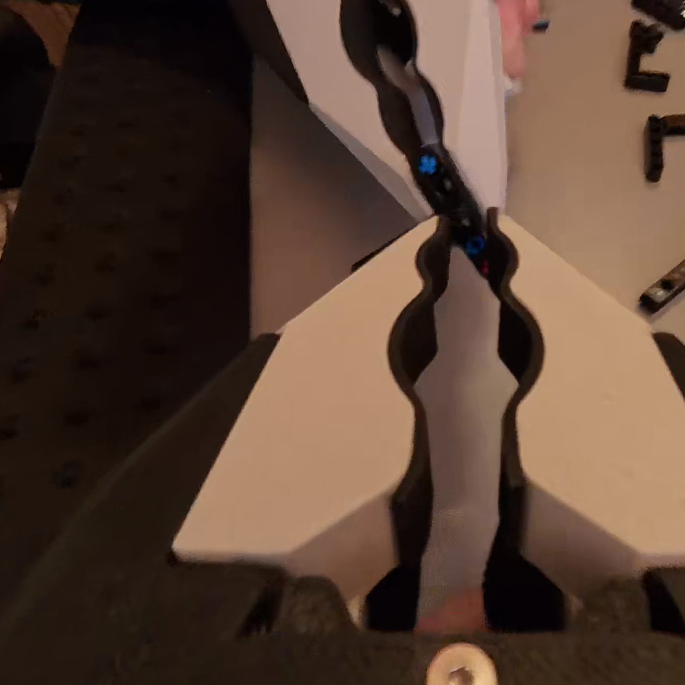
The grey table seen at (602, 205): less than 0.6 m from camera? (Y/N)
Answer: Y.
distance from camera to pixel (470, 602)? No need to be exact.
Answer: 0.18 m.
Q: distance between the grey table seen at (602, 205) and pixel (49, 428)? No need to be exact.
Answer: 0.23 m.
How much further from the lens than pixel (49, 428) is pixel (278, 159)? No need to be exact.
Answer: 0.07 m.
